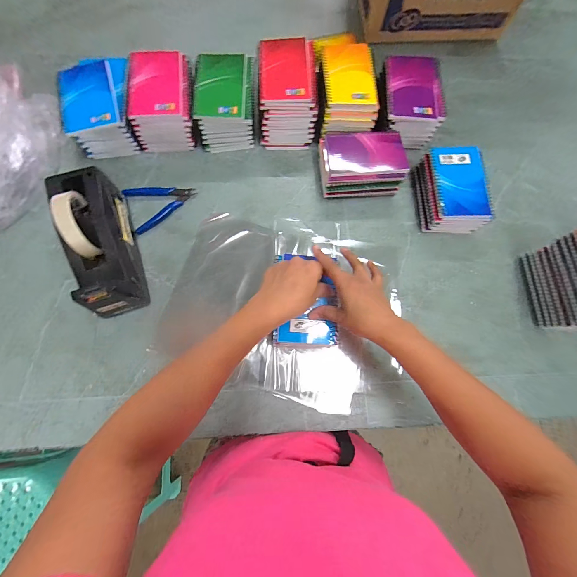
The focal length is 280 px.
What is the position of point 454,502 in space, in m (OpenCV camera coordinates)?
(0.653, 0.840, 1.111)

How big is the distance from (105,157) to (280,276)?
17.39 inches

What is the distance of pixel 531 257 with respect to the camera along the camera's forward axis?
481mm

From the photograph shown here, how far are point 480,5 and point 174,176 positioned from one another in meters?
0.713

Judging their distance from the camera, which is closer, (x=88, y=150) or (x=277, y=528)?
(x=277, y=528)

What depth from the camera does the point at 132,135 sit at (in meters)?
0.488

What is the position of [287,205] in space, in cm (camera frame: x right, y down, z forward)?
(-0.2, -15.2, 51.7)

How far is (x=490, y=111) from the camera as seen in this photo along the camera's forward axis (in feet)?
1.879

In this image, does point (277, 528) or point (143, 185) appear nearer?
point (277, 528)

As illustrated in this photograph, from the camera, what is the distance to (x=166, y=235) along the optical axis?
0.482m

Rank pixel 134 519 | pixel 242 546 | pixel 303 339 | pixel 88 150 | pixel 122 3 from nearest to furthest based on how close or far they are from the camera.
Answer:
pixel 242 546 → pixel 134 519 → pixel 303 339 → pixel 88 150 → pixel 122 3

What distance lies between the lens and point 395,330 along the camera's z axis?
0.331 meters

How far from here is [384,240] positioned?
1.633ft

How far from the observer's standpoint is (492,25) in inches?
23.56

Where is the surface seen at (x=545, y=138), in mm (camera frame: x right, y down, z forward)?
(511, -298, 563)

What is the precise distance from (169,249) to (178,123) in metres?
0.211

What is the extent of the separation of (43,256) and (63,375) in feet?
0.646

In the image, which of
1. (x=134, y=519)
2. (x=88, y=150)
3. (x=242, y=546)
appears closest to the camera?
(x=242, y=546)

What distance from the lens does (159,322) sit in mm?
452

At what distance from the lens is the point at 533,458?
0.803 ft

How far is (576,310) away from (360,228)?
0.334 meters

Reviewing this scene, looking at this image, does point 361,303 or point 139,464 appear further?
point 361,303

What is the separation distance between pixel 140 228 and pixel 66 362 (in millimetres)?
238
